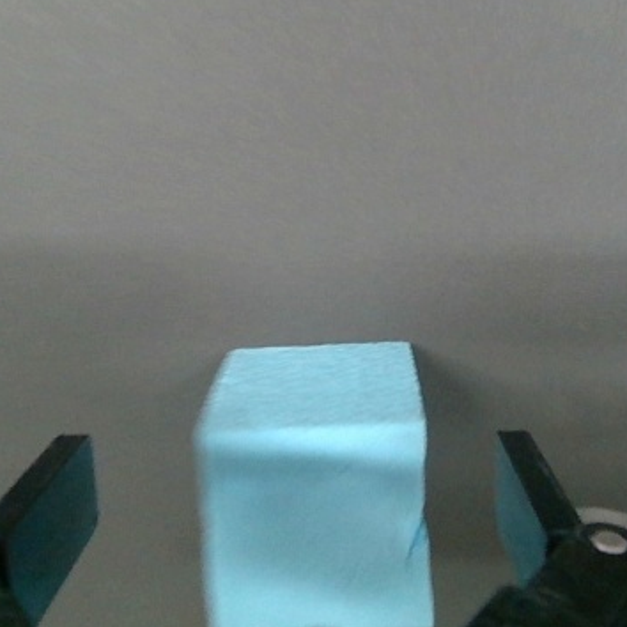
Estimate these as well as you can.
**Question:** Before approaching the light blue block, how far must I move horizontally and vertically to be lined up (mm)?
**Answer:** 3 right, 6 down

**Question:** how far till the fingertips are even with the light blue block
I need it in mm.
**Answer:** 7

